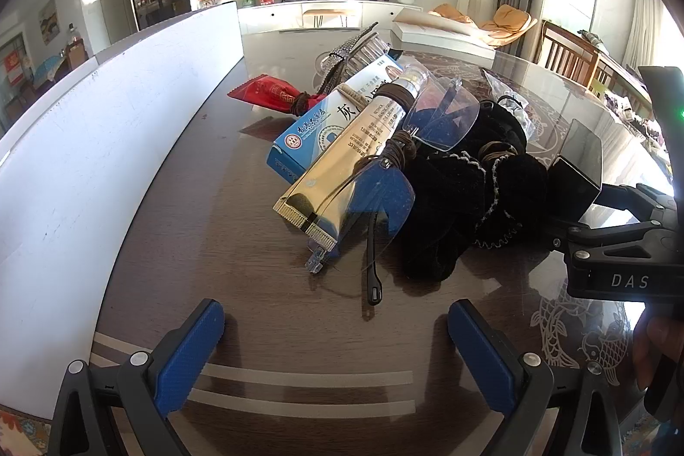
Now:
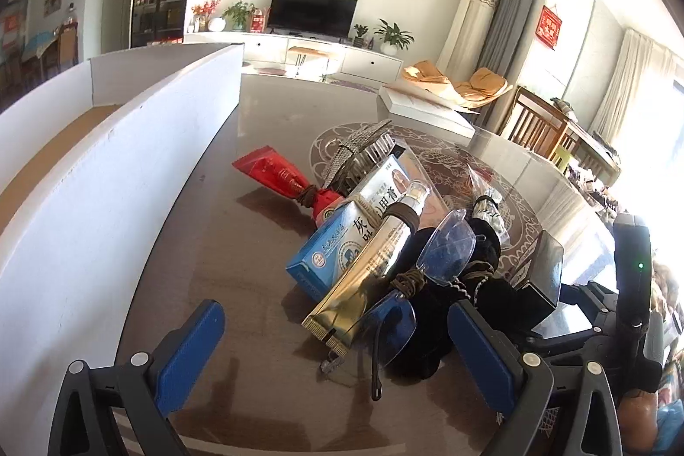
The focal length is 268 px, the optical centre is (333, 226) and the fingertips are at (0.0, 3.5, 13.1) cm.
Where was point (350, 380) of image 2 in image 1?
[353, 290]
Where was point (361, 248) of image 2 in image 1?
[344, 129]
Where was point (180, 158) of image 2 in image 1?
[178, 101]
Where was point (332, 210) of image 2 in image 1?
[317, 103]
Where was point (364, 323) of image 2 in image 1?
[350, 206]
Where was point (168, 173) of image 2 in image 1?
[164, 113]
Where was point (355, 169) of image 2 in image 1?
[348, 73]
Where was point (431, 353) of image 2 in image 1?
[440, 239]
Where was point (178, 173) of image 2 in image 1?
[178, 114]
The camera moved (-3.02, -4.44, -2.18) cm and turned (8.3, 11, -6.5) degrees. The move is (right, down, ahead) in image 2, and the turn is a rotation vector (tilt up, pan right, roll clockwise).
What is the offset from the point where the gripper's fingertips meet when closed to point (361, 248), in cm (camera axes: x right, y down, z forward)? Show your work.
Same point in image 1: (344, 129)
Lens distortion: small
With the camera's turn undone = (344, 129) rotated by (-8.3, -11, 6.5) degrees = (301, 169)
Disparity in y = 169 − 248 = -79 px
Pixels from centre = 169 − 226 = -57 px
Depth = (focal length × move down − pixels from centre × move ahead) ÷ disparity = (268 × (-4.44) − (-57) × (-2.18)) ÷ (-79) = (-1189.92 − 124.26) ÷ (-79) = -1314.18 ÷ (-79) = 16.6 cm
Right of the camera = (x − centre x) × depth ÷ focal length = (361 − 333) × 16.6 ÷ 268 = 1.7 cm
Down from the camera = (y − centre y) × depth ÷ focal length = (248 − 226) × 16.6 ÷ 268 = 1.4 cm
From the fingertips = (right, down, depth) − fingertips = (1.7, 1.4, 16.6) − (0.0, 3.5, 13.1) = (1.7, -2.1, 3.5) cm
Between the fingers? no
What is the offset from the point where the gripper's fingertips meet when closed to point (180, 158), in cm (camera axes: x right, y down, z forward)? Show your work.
Same point in image 1: (178, 101)
Lens distortion: too large to triangulate
Depth by eye ≈ 20.5 cm
Right of the camera ≈ -13.7 cm
Down from the camera ≈ -6.1 cm
From the fingertips = (right, down, depth) − fingertips = (-13.7, -6.1, 20.5) − (0.0, 3.5, 13.1) = (-13.7, -9.6, 7.4) cm
Between the fingers? no
